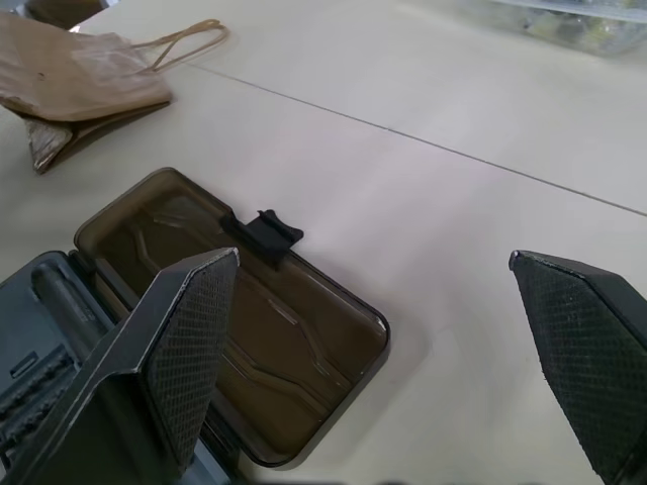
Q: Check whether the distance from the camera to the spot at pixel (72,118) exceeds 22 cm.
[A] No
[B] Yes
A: [B] Yes
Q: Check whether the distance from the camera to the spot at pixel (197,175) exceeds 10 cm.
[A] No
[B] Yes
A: [B] Yes
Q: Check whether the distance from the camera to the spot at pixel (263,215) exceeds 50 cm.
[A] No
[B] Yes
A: [A] No
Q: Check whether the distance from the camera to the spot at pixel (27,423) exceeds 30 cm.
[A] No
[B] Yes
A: [A] No
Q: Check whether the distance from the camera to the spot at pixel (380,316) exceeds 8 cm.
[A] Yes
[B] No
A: [A] Yes
